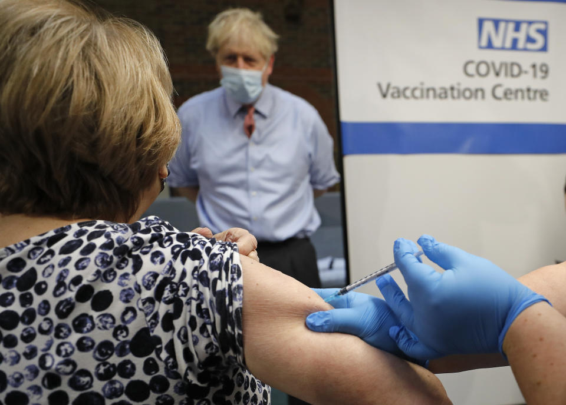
The dark trousers at <292, 259> sits 2.29m from the camera.
The man with blond hair has a depth from the camera of 2.31m.
Measured from the camera, the blue surgical face mask is 2.25m away.
In the comparison between pixel <397, 302> and pixel <484, 248>, the closer to the camera is pixel <397, 302>.
The camera sees pixel <230, 278> at a depth of 1.18m.
The dark trousers at <292, 259> and the man with blond hair at <256, 149> are 0.41m apart.
